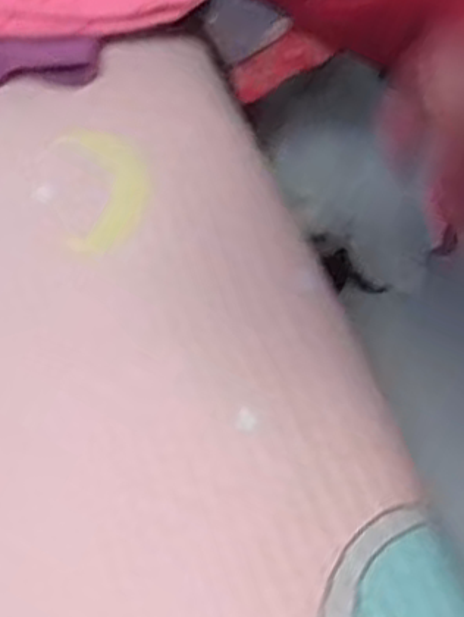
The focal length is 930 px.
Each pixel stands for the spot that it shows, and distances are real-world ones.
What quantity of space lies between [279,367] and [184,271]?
2.93 inches

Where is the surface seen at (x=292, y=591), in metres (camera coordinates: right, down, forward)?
(0.027, 0.132, 0.440)

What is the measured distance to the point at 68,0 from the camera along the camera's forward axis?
1.649 feet

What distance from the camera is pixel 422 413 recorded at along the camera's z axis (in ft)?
3.262

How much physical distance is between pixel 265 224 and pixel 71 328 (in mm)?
123

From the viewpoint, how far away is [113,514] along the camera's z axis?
0.453 metres

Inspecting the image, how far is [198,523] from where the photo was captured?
45.2 cm

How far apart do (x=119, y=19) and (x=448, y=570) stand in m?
0.329

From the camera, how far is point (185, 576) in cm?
44.3

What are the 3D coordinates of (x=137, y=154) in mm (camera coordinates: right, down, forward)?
(-54, -87, 525)

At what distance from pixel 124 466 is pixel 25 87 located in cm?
22.9

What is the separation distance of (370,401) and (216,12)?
0.774ft

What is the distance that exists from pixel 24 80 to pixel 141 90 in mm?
69

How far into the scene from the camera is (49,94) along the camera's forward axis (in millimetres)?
530

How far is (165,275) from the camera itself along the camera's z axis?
506 mm

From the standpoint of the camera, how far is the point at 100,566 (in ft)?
1.452

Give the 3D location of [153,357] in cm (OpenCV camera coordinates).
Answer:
(-4.2, 2.6, 48.8)

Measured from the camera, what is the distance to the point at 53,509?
1.485 feet
